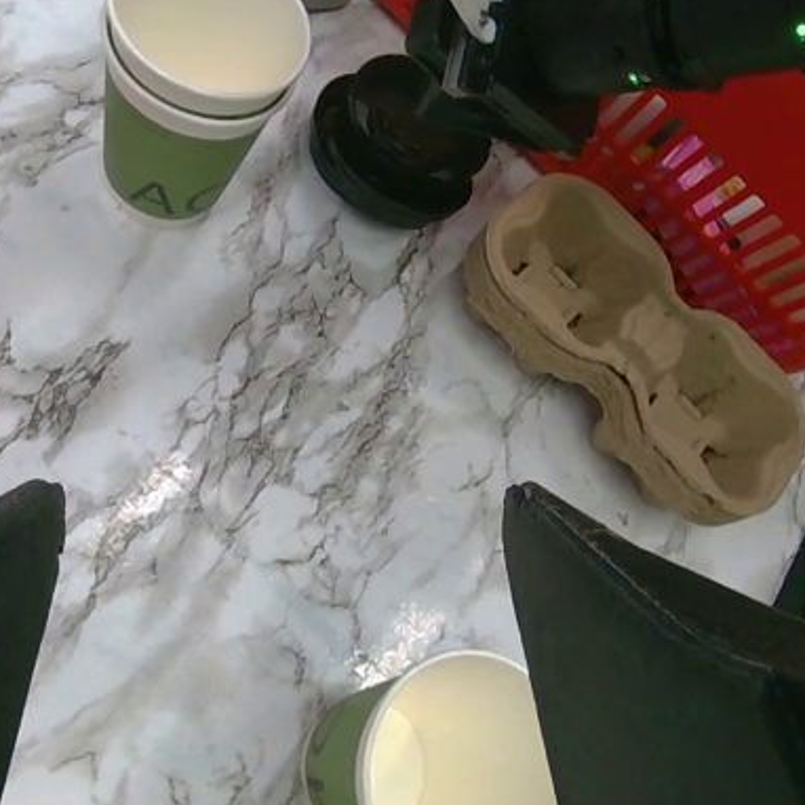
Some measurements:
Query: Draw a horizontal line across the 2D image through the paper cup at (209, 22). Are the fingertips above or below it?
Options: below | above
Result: below
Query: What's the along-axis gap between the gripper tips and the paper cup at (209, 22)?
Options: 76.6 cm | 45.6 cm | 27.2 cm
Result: 27.2 cm
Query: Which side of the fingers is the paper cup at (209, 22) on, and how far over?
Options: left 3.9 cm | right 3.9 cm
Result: left 3.9 cm
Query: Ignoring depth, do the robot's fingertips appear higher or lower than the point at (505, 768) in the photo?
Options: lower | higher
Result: higher
